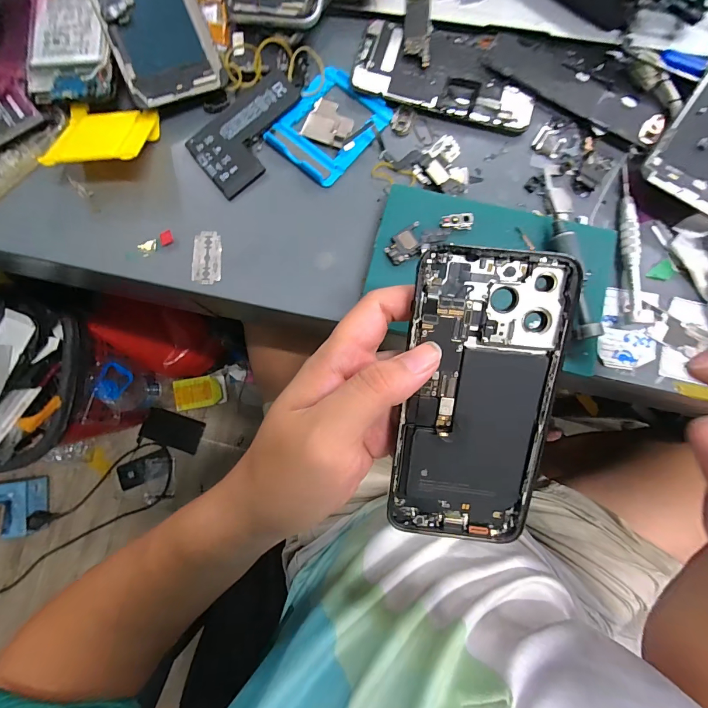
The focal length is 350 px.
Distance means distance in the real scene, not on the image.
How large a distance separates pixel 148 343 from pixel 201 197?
65.4 centimetres

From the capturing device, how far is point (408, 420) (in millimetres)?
193

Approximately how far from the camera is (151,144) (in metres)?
0.28

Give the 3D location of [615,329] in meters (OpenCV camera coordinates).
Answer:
(0.195, -0.018, 0.264)

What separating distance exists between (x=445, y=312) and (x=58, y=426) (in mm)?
736

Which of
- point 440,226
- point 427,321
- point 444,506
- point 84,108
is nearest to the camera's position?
point 427,321

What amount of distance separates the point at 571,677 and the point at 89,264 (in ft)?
1.44

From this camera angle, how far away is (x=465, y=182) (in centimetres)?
27.7

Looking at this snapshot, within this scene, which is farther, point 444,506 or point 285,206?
point 285,206

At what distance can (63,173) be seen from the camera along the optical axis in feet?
0.94

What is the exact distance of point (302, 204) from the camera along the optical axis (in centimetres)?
27.9

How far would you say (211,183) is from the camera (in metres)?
0.28

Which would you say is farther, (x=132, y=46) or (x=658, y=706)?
(x=132, y=46)

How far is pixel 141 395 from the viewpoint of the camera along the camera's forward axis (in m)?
0.74

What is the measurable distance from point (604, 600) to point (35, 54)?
0.78 metres

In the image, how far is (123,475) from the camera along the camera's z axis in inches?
37.67

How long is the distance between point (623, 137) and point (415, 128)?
0.525 ft

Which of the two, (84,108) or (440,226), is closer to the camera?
(440,226)

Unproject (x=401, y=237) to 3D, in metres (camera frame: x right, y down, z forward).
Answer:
(0.033, -0.083, 0.252)

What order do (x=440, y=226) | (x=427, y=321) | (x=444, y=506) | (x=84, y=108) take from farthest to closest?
(x=84, y=108) > (x=440, y=226) > (x=444, y=506) > (x=427, y=321)

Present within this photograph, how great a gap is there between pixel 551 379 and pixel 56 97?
401 millimetres

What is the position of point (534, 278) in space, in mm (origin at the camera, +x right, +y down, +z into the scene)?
(89, -37, 175)

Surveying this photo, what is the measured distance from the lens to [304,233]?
0.28 meters
